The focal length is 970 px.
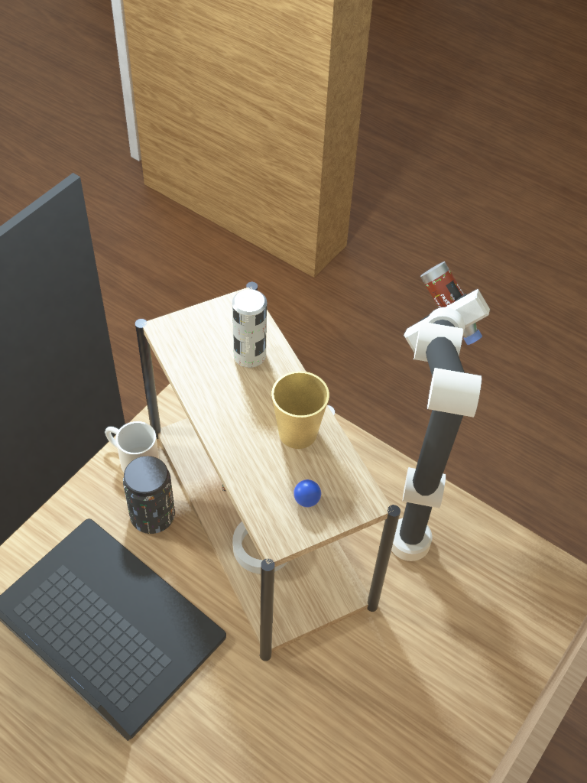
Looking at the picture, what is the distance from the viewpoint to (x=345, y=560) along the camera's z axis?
170.6cm

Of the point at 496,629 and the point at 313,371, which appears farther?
the point at 313,371

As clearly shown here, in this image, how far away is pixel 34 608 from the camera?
5.372 feet

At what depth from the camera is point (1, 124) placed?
11.125 ft

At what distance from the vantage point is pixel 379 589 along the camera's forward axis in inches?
62.94

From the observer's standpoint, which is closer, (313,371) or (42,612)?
(42,612)

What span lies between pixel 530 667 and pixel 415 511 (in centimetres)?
32.1

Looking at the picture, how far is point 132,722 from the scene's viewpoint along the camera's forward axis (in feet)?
5.014

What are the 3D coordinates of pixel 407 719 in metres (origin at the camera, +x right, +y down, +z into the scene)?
(0.183, 0.526, 1.557)

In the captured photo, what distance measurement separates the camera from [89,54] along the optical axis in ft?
11.988

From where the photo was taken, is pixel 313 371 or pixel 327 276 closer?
pixel 313 371

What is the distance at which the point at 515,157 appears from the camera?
132.77 inches

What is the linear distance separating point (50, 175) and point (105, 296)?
590mm

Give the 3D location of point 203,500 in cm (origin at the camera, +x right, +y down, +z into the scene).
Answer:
(-16.3, 19.8, 177.0)

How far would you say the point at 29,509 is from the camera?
7.993 ft

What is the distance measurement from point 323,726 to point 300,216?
1.660 m

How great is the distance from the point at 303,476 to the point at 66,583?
0.505 meters
